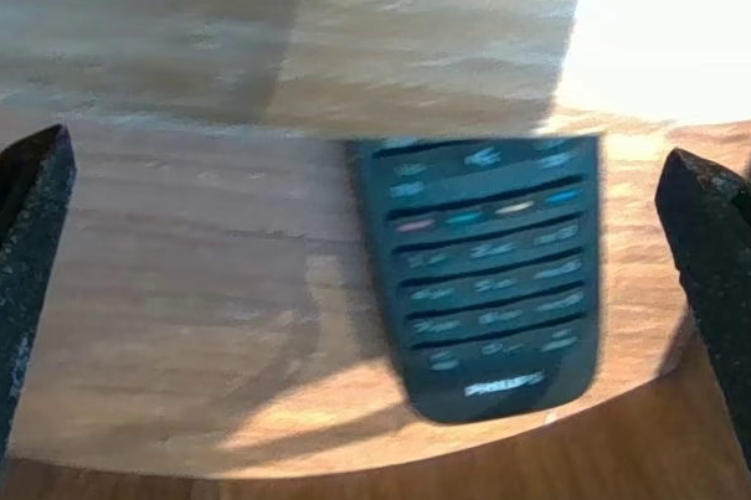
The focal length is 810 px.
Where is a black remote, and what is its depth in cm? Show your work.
Location: (478, 206)
Edges: (377, 281), (598, 278)
Span in pixels = sqrt((598 - 377)**2 + (281 - 278)**2) = 221 px
True span ~ 4.7 cm
Depth = focal length * true span / span in pixels = 810 * 4.7 / 221 = 17.2 cm
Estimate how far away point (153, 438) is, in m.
0.21
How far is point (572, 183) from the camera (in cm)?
16.1
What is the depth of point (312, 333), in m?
0.20
